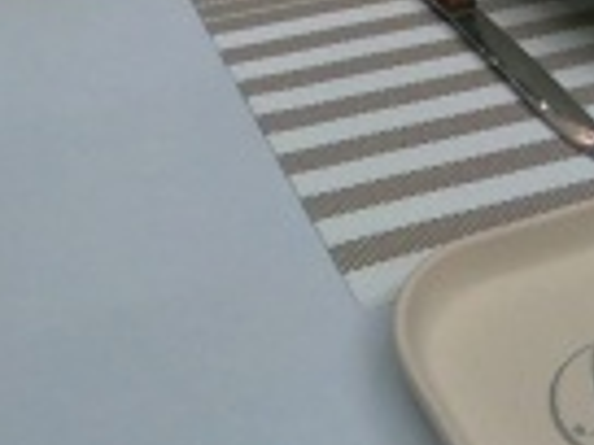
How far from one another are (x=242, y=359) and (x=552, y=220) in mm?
93

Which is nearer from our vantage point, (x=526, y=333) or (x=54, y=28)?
(x=526, y=333)

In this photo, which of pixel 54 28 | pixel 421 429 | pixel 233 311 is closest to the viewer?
pixel 421 429

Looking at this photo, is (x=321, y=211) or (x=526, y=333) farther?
(x=321, y=211)

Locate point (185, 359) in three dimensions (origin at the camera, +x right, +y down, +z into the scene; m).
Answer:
(-0.029, 0.035, 0.248)

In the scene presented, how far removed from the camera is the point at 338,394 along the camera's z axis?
239 millimetres

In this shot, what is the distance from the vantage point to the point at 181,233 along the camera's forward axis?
28.2cm

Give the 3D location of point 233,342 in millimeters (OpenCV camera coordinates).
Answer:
(-17, 31, 252)

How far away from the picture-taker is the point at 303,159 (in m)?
0.305

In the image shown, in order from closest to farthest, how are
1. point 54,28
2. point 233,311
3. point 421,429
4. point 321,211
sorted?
point 421,429 → point 233,311 → point 321,211 → point 54,28

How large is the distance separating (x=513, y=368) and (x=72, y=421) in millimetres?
109

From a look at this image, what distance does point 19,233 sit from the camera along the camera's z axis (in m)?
0.284

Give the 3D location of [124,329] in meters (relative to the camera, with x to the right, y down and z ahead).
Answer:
(-0.046, 0.028, 0.256)

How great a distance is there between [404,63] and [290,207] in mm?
87

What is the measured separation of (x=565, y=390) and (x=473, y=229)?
0.202ft

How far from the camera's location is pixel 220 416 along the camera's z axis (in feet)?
0.774

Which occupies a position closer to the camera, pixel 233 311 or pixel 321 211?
pixel 233 311

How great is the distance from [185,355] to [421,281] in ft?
0.209

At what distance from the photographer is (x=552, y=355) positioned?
0.242 m

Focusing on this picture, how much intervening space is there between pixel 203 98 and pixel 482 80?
0.326ft

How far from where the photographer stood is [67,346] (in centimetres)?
25.3

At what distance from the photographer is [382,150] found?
30.8 centimetres

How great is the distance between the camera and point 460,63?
0.343 metres
